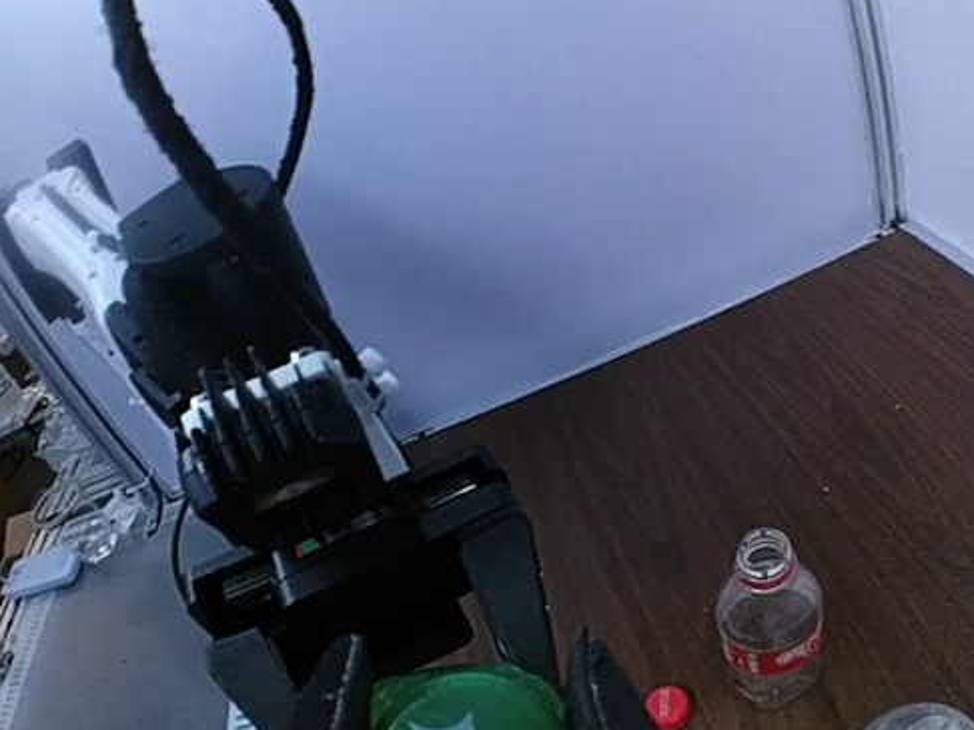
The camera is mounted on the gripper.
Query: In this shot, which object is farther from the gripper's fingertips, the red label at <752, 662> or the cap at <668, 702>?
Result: cap
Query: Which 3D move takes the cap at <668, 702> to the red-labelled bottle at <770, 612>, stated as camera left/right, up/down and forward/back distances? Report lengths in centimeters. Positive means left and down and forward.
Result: -2.4, -10.0, -7.6
